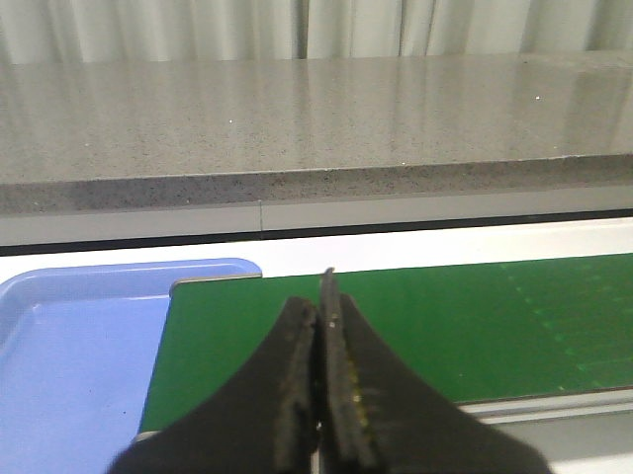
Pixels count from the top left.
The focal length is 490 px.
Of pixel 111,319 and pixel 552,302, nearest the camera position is pixel 552,302.
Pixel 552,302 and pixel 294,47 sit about 31 inches from each other.
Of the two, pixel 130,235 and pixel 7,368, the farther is pixel 130,235.
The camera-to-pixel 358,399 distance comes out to 3 inches.
